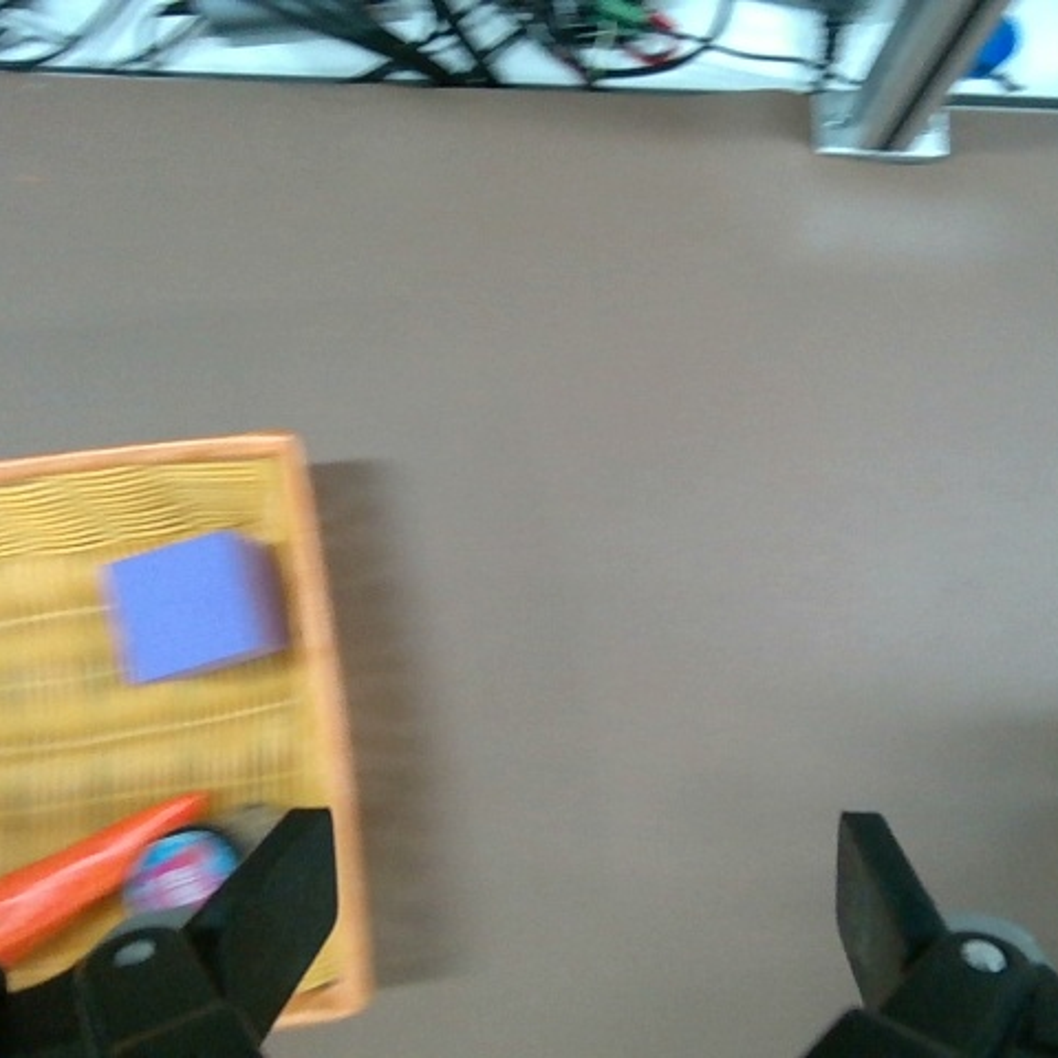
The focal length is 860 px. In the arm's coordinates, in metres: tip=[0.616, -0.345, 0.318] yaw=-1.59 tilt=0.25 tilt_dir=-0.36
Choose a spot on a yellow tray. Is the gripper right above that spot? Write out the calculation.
Yellow tray: pixel (47, 748)
Where the gripper would land: (575, 737)
Gap right in the picture ≈ -0.282 m
Gap up in the picture ≈ 0.002 m
Picture right, in the arm's axes = (cos(yaw), sin(yaw)) = (cos(-1.59), sin(-1.59)) = (-0.019, -1.000)
Picture up, in the arm's axes = (-sin(yaw), cos(yaw)) = (1.000, -0.019)
Move = gap right * picture right + gap up * picture up = -0.282 * (-0.019, -1.000) + 0.002 * (1.000, -0.019) = (0.007, 0.282) m
New position = tip + move = (0.616, -0.345) + (0.007, 0.282) = (0.623, -0.063) m
Length of the move = sqrt(0.007^2 + 0.282^2) = 0.282 m
Lined up (within 0.02 m)? 0.282 >= 0.02, so no
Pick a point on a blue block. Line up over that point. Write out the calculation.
Blue block: pixel (199, 605)
Where the gripper would land: (575, 737)
Gap right in the picture ≈ -0.179 m
Gap up in the picture ≈ 0.072 m
Picture right, in the arm's axes = (cos(yaw), sin(yaw)) = (cos(-1.59), sin(-1.59)) = (-0.019, -1.000)
Picture up, in the arm's axes = (-sin(yaw), cos(yaw)) = (1.000, -0.019)
Move = gap right * picture right + gap up * picture up = -0.179 * (-0.019, -1.000) + 0.072 * (1.000, -0.019) = (0.075, 0.178) m
New position = tip + move = (0.616, -0.345) + (0.075, 0.178) = (0.691, -0.167) m
Length of the move = sqrt(0.075^2 + 0.178^2) = 0.193 m
Already lined up (within 0.02 m)? 0.193 >= 0.02, so no
